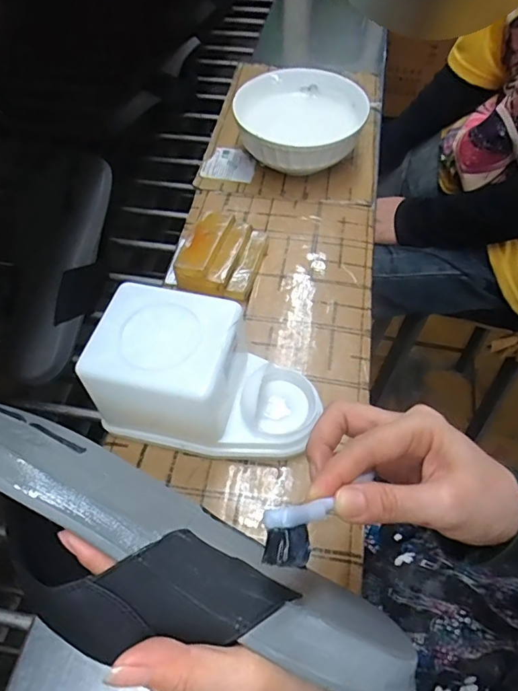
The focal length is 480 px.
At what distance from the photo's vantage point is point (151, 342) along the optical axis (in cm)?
37.4

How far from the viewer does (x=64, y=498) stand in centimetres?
20.3

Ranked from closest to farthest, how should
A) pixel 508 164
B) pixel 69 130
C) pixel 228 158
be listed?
pixel 508 164, pixel 228 158, pixel 69 130

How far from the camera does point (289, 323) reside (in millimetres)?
509

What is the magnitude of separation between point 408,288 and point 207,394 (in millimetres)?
461

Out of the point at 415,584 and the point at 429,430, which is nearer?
the point at 429,430

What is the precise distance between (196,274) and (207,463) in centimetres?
20.3

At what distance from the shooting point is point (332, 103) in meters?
0.684

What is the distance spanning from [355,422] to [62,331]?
1.251 ft

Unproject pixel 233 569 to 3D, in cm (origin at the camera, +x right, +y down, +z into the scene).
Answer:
(-1.1, 10.0, 21.3)

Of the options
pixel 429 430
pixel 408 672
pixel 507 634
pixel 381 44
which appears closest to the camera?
pixel 408 672

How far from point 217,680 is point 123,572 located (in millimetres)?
56

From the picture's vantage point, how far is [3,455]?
20.7cm

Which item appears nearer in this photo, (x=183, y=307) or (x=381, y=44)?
(x=183, y=307)

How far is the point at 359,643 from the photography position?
0.655 feet

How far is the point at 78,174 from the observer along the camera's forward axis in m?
0.591

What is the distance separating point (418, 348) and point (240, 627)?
130.1 centimetres

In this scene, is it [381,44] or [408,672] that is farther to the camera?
[381,44]

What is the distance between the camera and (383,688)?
0.197 m

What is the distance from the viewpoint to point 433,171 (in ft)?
2.679

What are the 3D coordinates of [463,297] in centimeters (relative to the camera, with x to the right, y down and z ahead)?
(30.5, -7.2, 71.2)

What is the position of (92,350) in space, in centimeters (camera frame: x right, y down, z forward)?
(-12.7, 0.4, 36.8)

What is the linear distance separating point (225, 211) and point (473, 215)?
1.043ft
